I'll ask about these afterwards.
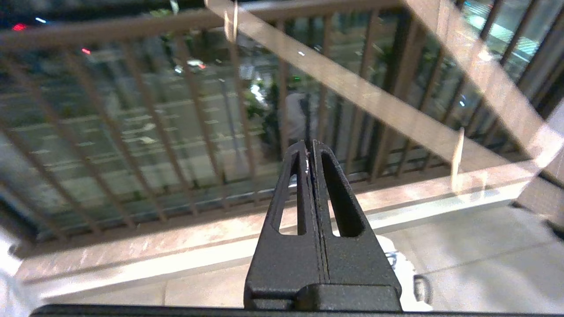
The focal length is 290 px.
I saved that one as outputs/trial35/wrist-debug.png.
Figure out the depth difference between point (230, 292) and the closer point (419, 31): 50.8 cm
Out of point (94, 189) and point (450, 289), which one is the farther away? point (450, 289)
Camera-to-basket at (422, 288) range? 94.1 cm
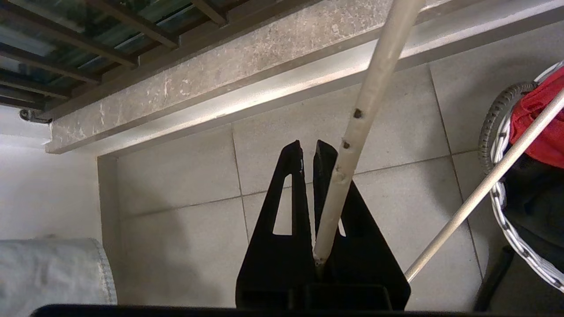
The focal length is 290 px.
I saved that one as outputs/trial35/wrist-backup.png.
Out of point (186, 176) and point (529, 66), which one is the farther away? point (186, 176)
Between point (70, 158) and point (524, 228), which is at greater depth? point (70, 158)
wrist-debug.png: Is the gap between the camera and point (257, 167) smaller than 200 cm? yes
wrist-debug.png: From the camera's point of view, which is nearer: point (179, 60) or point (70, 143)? point (179, 60)
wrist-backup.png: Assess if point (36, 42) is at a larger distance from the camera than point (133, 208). no
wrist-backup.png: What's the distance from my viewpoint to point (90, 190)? 107.0 cm
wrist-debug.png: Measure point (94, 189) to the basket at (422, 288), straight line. 119.1 cm
